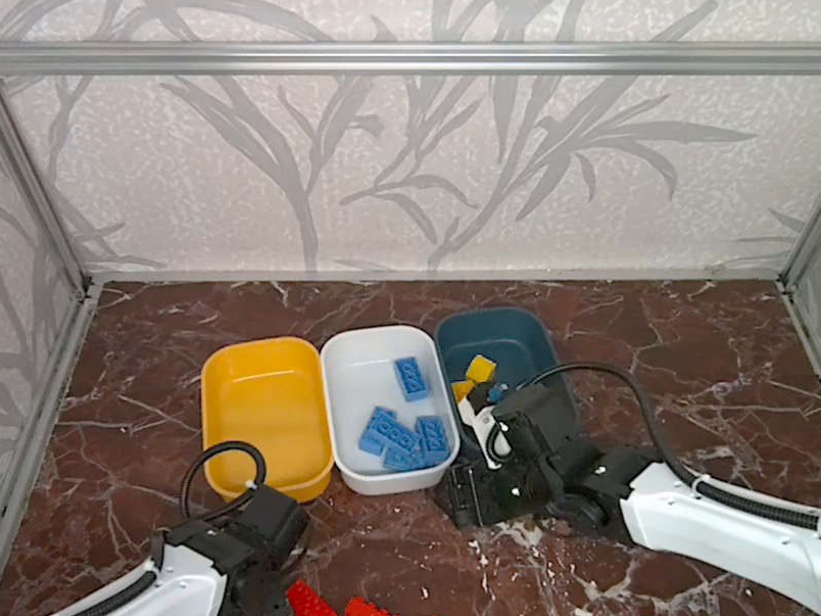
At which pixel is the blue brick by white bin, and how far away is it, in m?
(432, 431), 1.009 m
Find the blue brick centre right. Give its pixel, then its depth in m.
(384, 429), 0.992 m
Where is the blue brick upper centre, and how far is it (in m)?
(395, 459), 1.004 m
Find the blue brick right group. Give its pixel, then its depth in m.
(411, 375), 1.074 m
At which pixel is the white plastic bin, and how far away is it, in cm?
(360, 375), 109.4 cm
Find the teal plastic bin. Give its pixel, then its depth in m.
(521, 342), 1.125 m
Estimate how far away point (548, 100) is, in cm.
104.1
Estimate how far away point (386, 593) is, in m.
0.899
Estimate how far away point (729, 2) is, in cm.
93.6
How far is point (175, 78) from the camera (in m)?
1.005
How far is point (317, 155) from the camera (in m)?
1.102
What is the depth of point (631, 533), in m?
0.627
